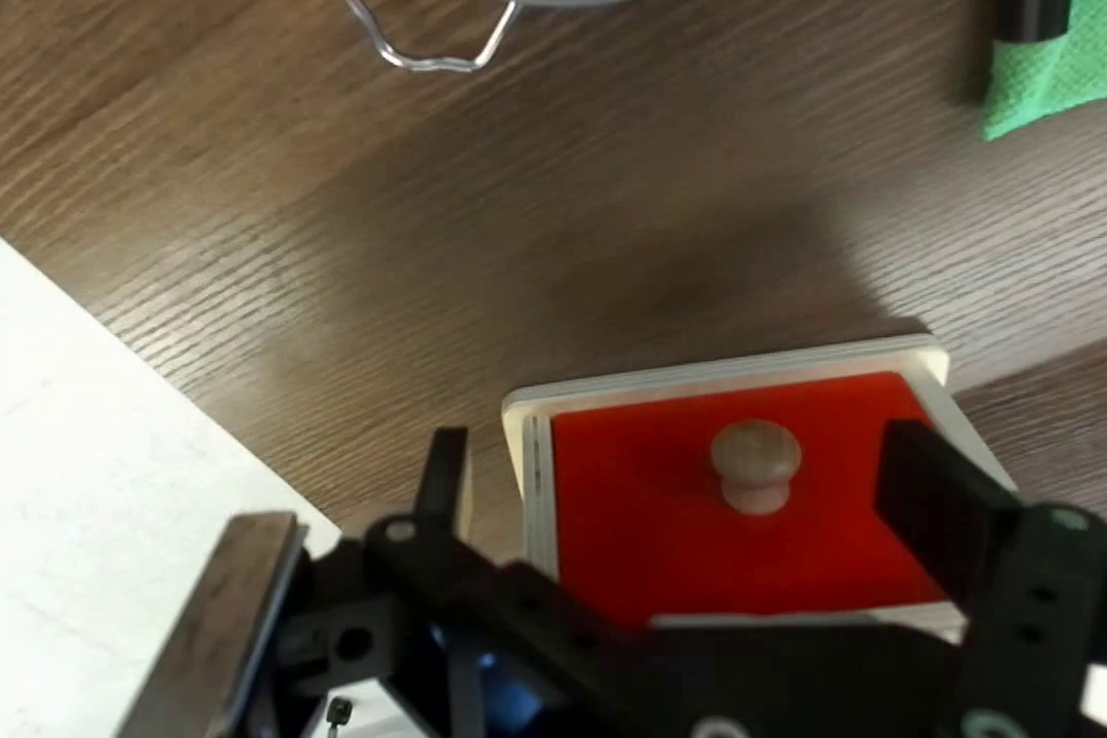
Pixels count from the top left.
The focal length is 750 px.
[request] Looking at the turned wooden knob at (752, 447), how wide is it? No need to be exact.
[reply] About 2 centimeters
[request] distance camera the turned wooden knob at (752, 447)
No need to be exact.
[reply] About 20 centimeters
